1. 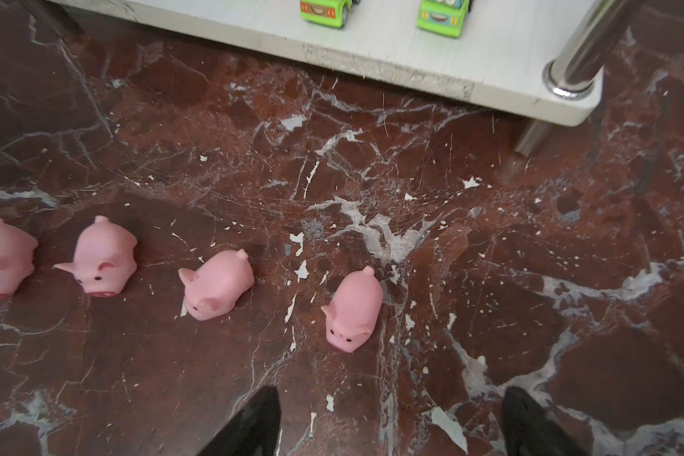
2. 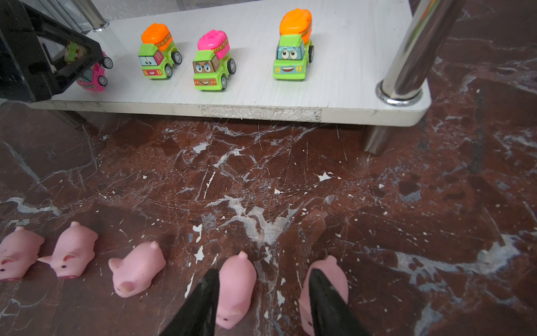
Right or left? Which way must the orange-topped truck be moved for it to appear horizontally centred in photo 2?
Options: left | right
right
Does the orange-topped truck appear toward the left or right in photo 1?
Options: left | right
right
